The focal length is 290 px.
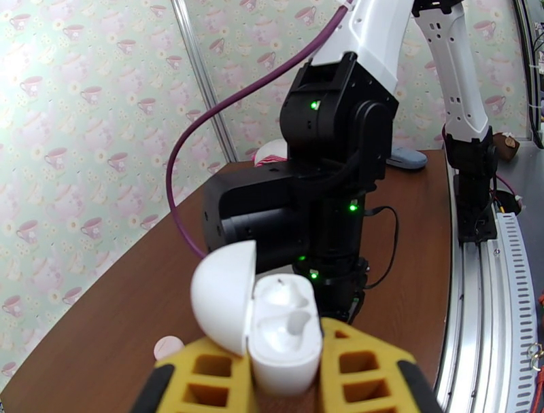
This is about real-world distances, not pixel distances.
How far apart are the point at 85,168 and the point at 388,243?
2.300 ft

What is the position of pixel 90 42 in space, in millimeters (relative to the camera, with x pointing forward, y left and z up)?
(581, 542, 434)

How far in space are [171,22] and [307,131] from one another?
948 mm

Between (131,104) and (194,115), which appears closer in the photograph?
(131,104)

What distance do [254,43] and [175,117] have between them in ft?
1.15

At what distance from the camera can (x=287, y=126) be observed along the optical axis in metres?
0.21

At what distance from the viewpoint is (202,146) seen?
0.96m

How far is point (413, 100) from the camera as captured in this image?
0.67 m

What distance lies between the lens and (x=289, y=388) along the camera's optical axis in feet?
0.21

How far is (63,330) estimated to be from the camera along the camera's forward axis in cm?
42.3

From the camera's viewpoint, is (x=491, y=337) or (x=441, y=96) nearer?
(x=491, y=337)

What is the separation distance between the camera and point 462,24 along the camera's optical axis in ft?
0.80

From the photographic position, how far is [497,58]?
48.7cm

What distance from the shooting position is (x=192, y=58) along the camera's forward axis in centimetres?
90.9

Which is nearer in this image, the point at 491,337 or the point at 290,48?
the point at 491,337

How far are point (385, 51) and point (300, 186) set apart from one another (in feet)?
0.41

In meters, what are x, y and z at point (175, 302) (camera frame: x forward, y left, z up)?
(0.444, 0.181, -0.187)

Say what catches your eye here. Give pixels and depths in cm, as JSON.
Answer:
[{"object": "white charging case", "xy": [286, 343], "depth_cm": 6.5}, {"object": "lid", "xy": [224, 295], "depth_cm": 7.0}]
